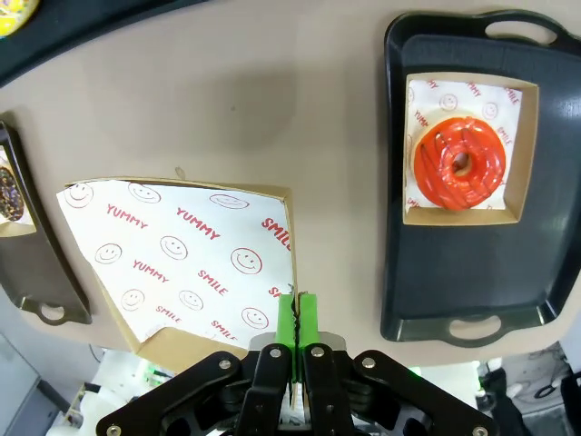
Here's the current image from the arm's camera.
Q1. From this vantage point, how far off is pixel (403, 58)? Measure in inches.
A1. 10.3 inches

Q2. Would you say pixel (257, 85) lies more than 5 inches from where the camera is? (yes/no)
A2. Yes

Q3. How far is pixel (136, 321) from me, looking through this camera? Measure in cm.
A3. 20.1 centimeters

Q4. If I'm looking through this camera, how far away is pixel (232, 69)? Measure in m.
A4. 0.289 meters

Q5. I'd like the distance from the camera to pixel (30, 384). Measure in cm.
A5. 281.0 centimeters

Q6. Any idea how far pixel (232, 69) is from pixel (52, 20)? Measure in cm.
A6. 25.3 centimeters

